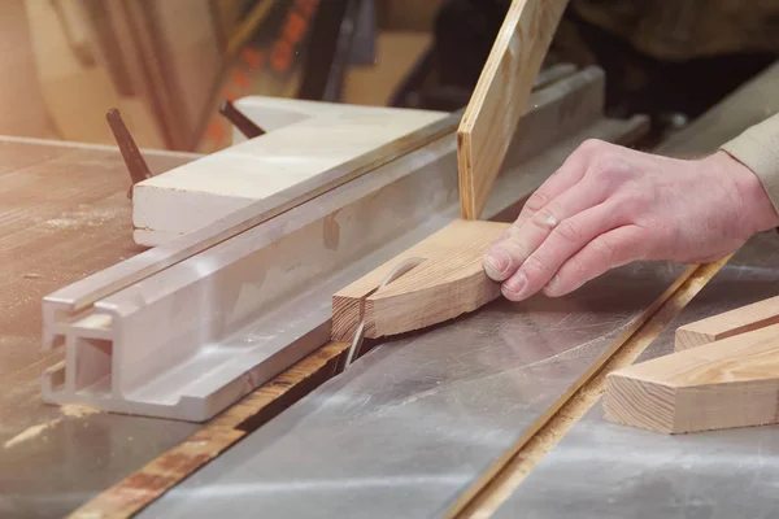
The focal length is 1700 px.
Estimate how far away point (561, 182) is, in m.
1.06
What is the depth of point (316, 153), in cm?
120.0
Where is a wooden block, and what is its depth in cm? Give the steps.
Position in the image: (422, 284)
Edges: (331, 332), (508, 226)
Span in pixels = sqrt((508 - 331)**2 + (332 - 226)**2) = 206 px
Actual span ~ 12.5 cm
Distance = focal length * actual span / span in pixels = 1700 * 12.5 / 206 = 103.2 cm
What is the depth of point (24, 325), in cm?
97.4
